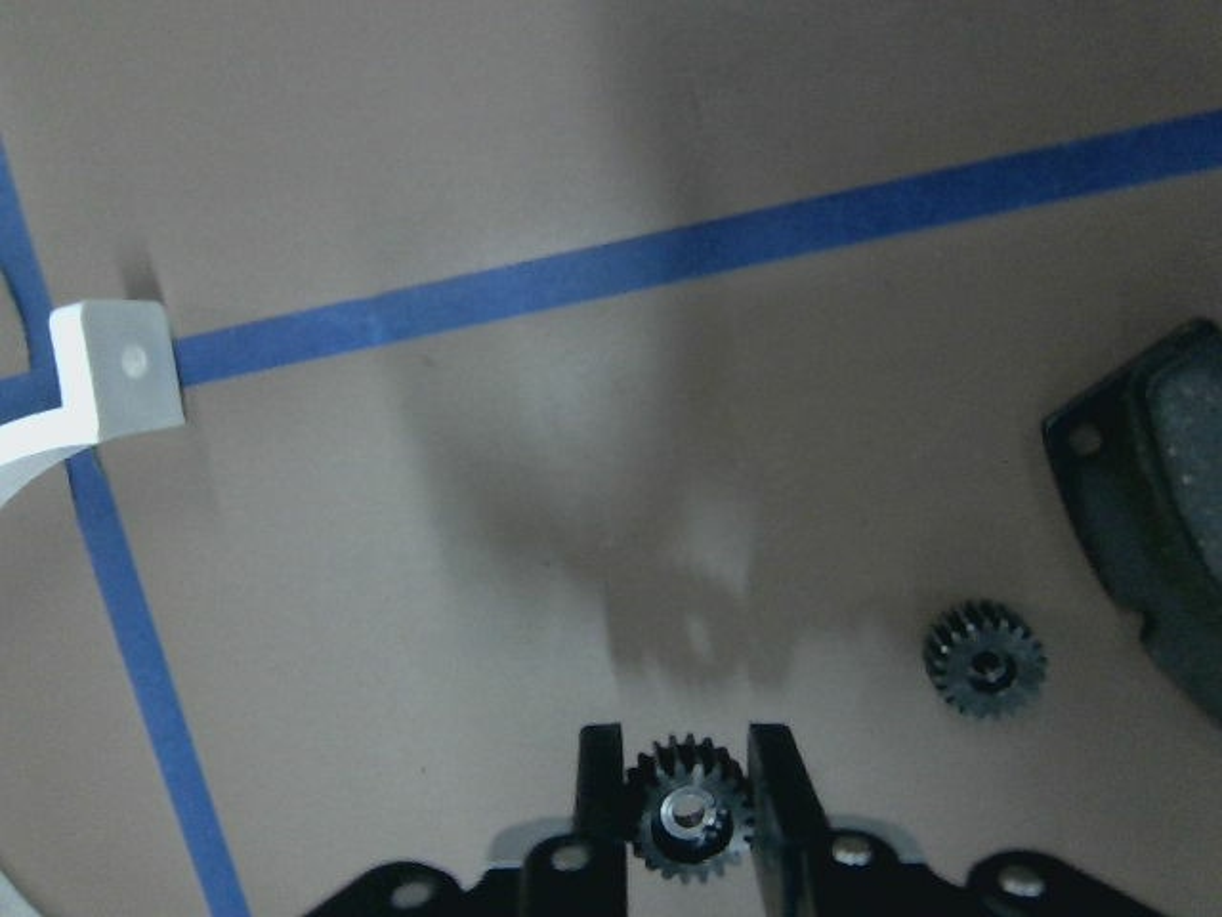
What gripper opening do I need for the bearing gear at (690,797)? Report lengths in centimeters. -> 1.8 centimeters
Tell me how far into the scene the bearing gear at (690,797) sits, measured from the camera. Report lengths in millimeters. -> 138 millimeters
